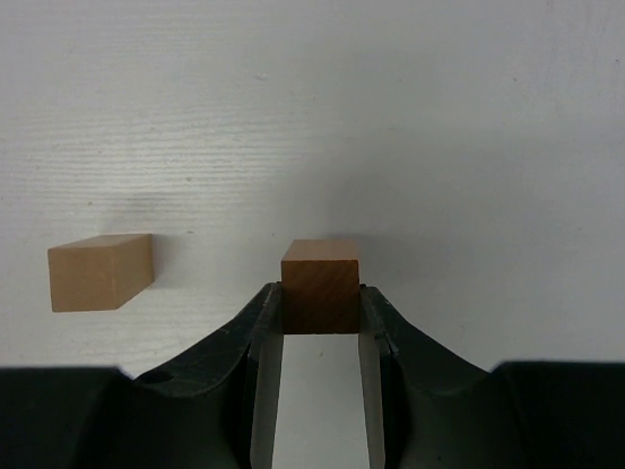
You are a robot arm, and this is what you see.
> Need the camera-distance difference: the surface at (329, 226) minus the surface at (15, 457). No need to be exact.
Around 192 millimeters.
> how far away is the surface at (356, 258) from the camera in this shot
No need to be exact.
Around 142 millimeters.
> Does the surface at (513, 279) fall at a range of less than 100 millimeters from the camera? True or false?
False.
